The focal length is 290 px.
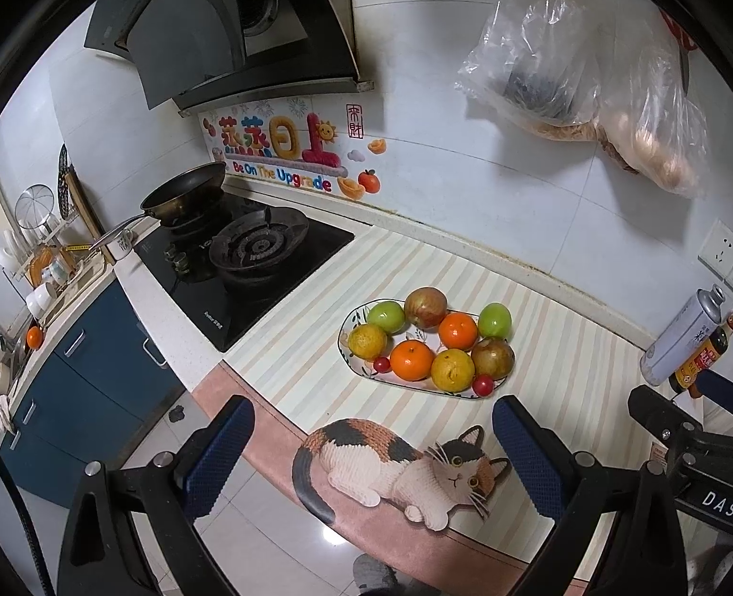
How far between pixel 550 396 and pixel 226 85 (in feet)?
3.212

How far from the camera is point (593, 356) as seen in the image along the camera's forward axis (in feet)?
1.387

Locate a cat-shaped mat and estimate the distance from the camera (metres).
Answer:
[399,467], 0.343 metres

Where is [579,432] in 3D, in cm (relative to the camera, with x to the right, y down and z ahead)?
(33.9, 20.9, 33.6)

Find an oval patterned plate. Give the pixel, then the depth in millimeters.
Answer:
(344, 332), 470 millimeters

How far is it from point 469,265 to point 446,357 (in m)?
0.290

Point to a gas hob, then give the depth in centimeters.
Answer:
(256, 255), 62.2 centimeters

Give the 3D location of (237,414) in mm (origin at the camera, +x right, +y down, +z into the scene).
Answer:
(-49, 43, 95)

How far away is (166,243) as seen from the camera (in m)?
0.765

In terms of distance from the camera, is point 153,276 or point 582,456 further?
point 153,276

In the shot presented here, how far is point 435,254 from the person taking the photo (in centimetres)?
62.7

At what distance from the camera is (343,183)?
0.696 meters

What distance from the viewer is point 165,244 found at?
761 mm

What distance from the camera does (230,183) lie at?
995mm

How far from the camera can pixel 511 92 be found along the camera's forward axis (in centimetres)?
25.4

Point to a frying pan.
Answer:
(185, 193)

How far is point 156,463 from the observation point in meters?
0.061

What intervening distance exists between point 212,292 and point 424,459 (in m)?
0.539

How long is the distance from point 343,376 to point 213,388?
231 mm

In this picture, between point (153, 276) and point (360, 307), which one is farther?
point (153, 276)

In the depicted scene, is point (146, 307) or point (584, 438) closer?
point (584, 438)
